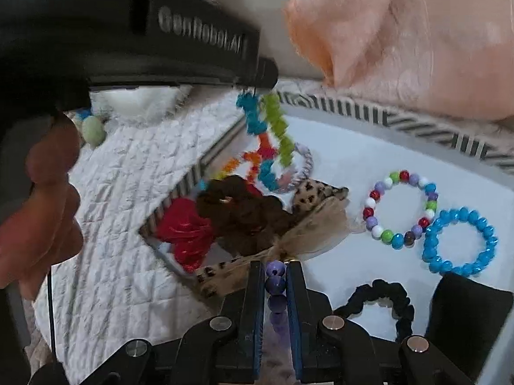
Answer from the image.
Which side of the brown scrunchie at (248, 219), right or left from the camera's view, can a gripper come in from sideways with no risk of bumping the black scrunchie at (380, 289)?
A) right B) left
B
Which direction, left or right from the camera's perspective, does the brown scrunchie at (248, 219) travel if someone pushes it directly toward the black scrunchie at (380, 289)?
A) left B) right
B
